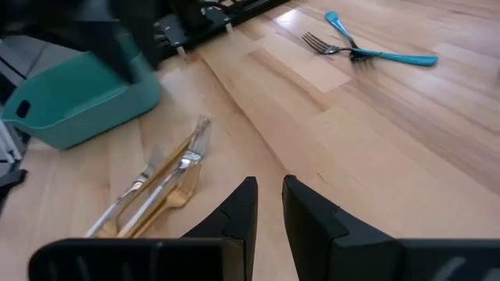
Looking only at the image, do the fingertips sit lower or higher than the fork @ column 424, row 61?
lower
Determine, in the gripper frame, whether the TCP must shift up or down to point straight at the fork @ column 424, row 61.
up
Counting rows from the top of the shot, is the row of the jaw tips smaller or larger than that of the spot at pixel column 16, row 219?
smaller
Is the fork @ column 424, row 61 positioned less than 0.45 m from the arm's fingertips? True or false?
true
